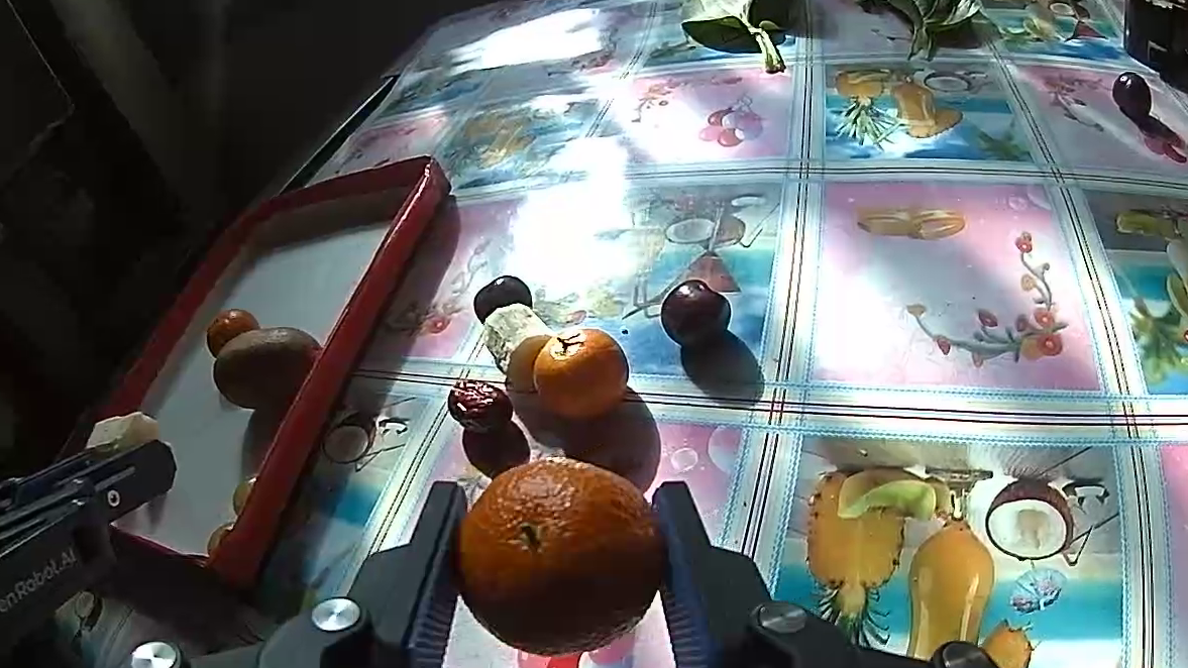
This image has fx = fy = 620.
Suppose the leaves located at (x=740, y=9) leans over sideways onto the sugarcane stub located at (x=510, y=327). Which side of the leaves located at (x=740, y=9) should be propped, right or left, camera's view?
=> Left.
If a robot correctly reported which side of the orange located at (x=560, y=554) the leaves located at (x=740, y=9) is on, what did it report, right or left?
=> Right.
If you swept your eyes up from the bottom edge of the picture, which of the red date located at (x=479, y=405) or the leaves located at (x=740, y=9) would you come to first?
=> The red date.
